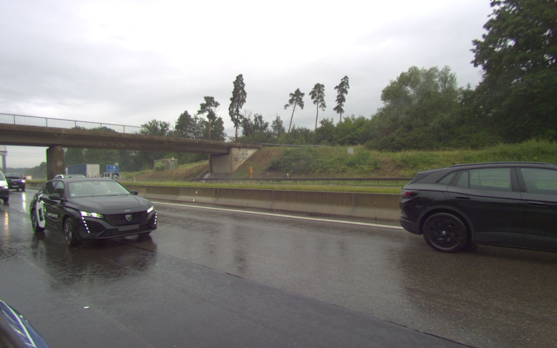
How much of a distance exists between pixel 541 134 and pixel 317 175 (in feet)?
81.3

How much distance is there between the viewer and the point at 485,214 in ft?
17.7

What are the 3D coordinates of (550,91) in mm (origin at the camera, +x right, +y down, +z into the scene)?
(27400, -8122, 32151)

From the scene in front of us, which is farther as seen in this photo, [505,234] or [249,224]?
[249,224]

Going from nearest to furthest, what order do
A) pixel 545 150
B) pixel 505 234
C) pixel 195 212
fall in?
pixel 505 234 < pixel 195 212 < pixel 545 150

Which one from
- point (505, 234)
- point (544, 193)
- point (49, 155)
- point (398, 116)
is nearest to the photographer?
point (544, 193)

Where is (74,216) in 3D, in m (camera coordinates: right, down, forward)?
(-4.31, 0.86, 6.38)

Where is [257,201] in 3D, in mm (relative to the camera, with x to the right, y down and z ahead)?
(-893, 1149, 13115)

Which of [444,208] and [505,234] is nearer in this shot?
[505,234]

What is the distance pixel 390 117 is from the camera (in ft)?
167

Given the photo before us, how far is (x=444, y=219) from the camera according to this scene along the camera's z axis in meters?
5.75

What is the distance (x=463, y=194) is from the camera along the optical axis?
560cm

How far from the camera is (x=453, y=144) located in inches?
1627

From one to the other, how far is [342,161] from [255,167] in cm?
1515

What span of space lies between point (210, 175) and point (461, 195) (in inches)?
2021

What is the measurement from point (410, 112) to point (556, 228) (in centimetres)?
4515

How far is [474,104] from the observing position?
4031 cm

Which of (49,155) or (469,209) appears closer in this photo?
(469,209)

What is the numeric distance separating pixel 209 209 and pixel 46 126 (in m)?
28.9

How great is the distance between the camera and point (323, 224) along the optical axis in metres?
11.0

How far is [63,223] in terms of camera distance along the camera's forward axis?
6558 mm

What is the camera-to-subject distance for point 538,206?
493 centimetres

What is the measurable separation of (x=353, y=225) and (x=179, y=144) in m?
38.2
